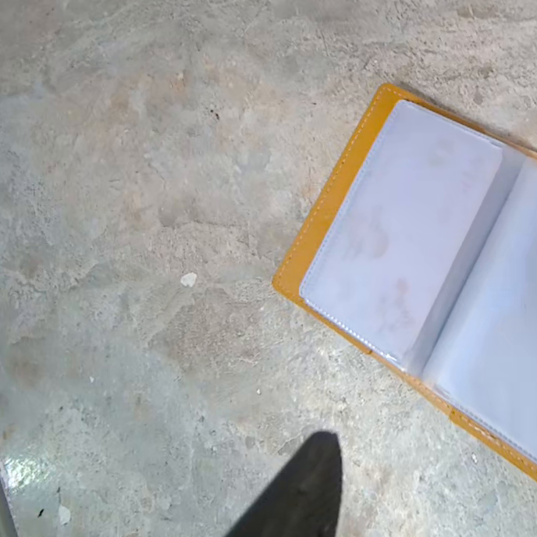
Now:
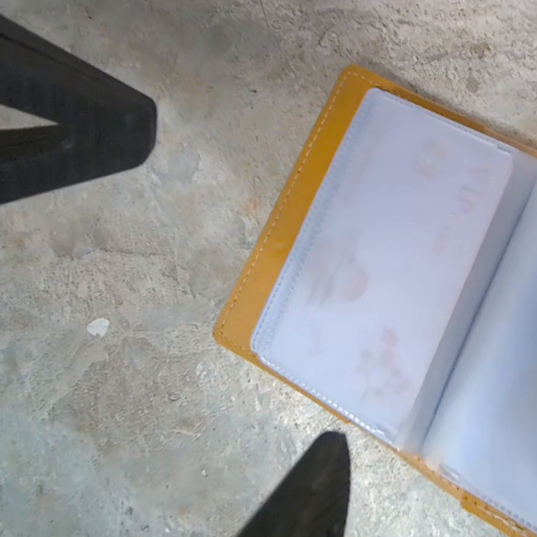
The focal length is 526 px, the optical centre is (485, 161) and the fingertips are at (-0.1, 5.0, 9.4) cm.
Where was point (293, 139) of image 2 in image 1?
[340, 139]
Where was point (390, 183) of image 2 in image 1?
[410, 170]
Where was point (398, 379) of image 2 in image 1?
[406, 318]
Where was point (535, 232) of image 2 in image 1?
[518, 208]
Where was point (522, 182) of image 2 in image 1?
[509, 170]
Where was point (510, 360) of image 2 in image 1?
[494, 307]
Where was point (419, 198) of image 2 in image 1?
[430, 181]
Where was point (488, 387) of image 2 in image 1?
[475, 327]
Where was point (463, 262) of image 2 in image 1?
[461, 230]
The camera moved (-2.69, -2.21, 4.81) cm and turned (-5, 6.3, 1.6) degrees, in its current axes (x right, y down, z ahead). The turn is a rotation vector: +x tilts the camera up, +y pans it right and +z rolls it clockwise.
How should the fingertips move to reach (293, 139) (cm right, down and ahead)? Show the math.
Same point in image 1: (340, 139)
Lens distortion: small
With the camera's turn undone = (340, 139) rotated by (5, -6.3, -1.6) degrees = (273, 96)
Disparity in y = 96 - 139 = -43 px
Pixels from centre = 96 - 161 = -65 px
Depth = (focal length · move down - pixels from centre · move ahead) / disparity = (526 · (-2.21) - (-65) · 4.81) / (-43) = (-1162.46 - (-312.65)) / (-43) = -849.81 / (-43) = 19.8 cm
Right of the camera = (x - centre x) · depth / focal length = (293 - 485) · 19.8 / 526 = -7.2 cm
Down from the camera = (y - centre y) · depth / focal length = (139 - 161) · 19.8 / 526 = -0.8 cm
From the fingertips = (right, down, depth) - fingertips = (-7.2, -0.8, 19.8) - (-0.1, 5.0, 9.4) = (-7.1, -5.8, 10.4) cm
Is that point where the fingertips would close? no
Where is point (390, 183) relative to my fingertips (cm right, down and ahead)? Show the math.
Same point in image 1: (410, 170)
Lens distortion: small
With the camera's turn undone = (410, 170) rotated by (5, -6.3, -1.6) degrees = (349, 127)
Disparity in y = 127 - 183 = -56 px
Pixels from centre = 127 - 161 = -34 px
Depth = (focal length · move down - pixels from centre · move ahead) / disparity = (526 · (-2.21) - (-34) · 4.81) / (-56) = (-1162.46 - (-163.54)) / (-56) = -998.92 / (-56) = 17.8 cm
Right of the camera = (x - centre x) · depth / focal length = (390 - 485) · 17.8 / 526 = -3.2 cm
Down from the camera = (y - centre y) · depth / focal length = (183 - 161) · 17.8 / 526 = 0.7 cm
From the fingertips = (right, down, depth) - fingertips = (-3.2, 0.7, 17.8) - (-0.1, 5.0, 9.4) = (-3.1, -4.3, 8.4) cm
Is that point where the fingertips would close? no
